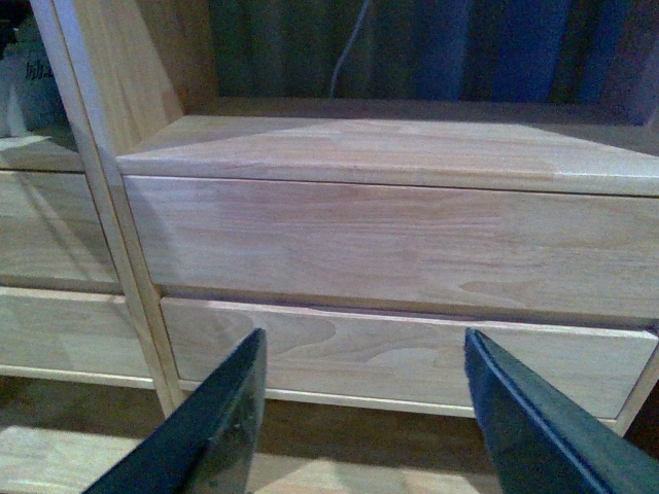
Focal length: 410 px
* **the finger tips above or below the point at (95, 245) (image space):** below
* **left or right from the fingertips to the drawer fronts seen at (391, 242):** right
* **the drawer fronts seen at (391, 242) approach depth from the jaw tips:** 0.27 m
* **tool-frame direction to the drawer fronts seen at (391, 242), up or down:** down
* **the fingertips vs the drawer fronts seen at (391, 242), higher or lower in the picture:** lower
